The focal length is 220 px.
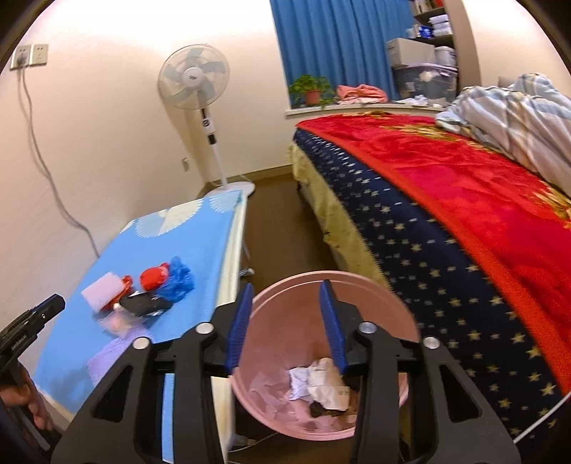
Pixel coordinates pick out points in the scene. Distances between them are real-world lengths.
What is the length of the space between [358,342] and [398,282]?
23.6 centimetres

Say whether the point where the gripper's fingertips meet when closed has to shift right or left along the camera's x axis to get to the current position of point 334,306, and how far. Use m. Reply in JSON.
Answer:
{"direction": "right", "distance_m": 0.021}

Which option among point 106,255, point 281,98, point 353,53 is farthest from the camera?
point 353,53

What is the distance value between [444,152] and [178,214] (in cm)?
71.9

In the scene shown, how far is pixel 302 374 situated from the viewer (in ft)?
1.370

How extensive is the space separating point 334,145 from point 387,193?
295mm

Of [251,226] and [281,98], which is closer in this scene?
[251,226]

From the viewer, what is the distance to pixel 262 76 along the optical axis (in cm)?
127.6

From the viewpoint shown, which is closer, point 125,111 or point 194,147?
point 125,111

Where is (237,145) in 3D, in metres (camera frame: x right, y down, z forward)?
(-0.364, -0.679, 1.539)

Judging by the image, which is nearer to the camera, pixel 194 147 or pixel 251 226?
pixel 251 226

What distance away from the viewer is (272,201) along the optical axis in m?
1.393

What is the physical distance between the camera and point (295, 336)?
396 millimetres

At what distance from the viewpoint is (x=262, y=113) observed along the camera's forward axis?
4.712 ft

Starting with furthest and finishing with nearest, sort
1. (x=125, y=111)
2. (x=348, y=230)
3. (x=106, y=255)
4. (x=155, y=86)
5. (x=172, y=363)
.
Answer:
(x=155, y=86) > (x=125, y=111) > (x=106, y=255) > (x=348, y=230) > (x=172, y=363)

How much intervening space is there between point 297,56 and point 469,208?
7.568 feet

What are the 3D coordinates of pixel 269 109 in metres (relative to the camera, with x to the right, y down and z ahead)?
(-0.112, -0.926, 1.426)

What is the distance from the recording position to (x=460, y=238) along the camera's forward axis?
161 mm

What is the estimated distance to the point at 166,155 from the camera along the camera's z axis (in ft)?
3.458

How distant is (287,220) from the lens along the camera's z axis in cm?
118.3

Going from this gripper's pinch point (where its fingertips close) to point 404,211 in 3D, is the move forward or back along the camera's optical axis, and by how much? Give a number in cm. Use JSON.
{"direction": "forward", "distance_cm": 11.6}

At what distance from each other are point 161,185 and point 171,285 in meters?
0.848

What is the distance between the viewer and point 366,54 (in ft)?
5.334

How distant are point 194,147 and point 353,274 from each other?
1595mm

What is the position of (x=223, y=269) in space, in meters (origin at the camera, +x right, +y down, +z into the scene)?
(-0.108, 0.061, 0.371)

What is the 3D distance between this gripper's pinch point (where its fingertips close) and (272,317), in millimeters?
229

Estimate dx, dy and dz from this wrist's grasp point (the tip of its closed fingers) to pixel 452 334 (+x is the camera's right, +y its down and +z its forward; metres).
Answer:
(0.164, 0.062, 0.023)
